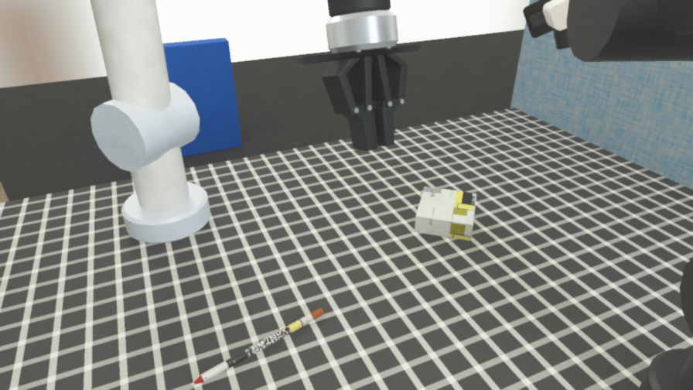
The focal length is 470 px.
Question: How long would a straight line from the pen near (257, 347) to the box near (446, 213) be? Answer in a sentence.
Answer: distance from the pen near (257, 347) to the box near (446, 213) is roughly 29.8 cm

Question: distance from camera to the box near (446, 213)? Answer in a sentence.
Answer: The range from the camera to the box near (446, 213) is 61.8 cm.

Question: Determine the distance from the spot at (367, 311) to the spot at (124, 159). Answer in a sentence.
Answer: The direct distance between the spot at (367, 311) and the spot at (124, 159) works out to 33.3 cm.

